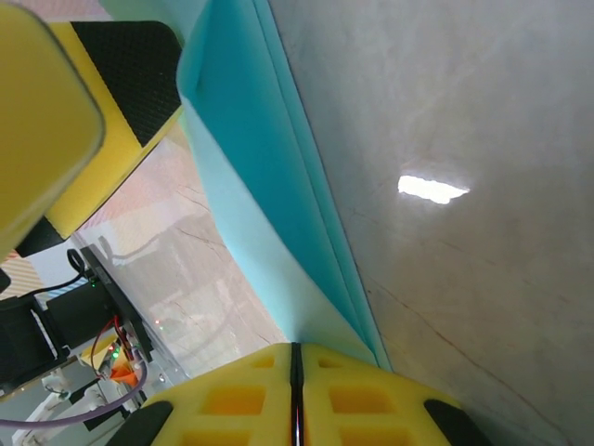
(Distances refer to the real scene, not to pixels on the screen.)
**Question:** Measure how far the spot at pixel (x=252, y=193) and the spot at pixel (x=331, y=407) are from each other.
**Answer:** 42 millimetres.

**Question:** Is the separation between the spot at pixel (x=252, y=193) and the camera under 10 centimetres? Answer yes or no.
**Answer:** Yes.

